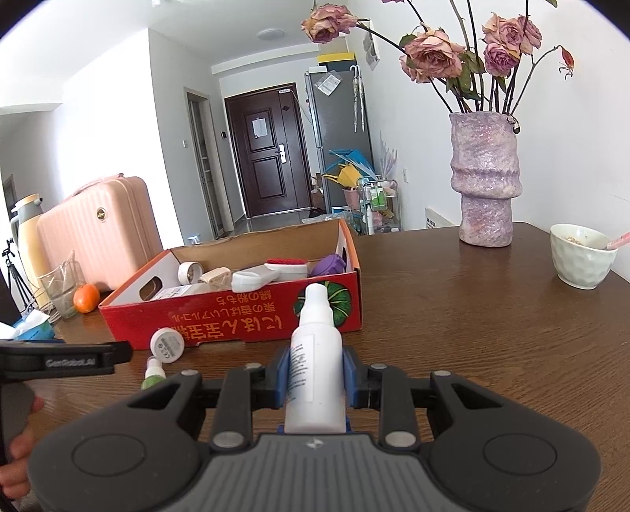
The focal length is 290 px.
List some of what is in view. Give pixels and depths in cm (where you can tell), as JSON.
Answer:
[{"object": "red cardboard box", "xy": [236, 319], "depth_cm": 30.6}, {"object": "white spray bottle", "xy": [315, 354], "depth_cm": 12.8}, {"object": "white bowl", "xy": [582, 256]}]

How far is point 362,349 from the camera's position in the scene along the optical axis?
285 mm

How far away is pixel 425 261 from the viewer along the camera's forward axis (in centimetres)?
45.1

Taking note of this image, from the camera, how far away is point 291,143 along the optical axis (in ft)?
14.151

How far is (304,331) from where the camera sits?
0.469ft

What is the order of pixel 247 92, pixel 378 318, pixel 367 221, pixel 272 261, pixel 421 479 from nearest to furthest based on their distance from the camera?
pixel 421 479 < pixel 378 318 < pixel 272 261 < pixel 367 221 < pixel 247 92

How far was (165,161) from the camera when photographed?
7.905 feet

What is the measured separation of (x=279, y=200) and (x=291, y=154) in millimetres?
787

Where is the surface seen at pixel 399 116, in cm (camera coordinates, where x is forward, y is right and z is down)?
(158.1, 52.5, -106.2)

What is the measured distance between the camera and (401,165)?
1784mm

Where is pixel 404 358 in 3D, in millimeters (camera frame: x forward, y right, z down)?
(264, 84, 70)

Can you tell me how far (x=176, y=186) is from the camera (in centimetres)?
266.0

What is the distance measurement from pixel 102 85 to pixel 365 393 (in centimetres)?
363.0

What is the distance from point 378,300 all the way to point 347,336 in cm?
8.1

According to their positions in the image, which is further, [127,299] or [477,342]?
[127,299]

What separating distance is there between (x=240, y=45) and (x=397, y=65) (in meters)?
3.034

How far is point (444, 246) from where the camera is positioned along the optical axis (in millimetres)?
501
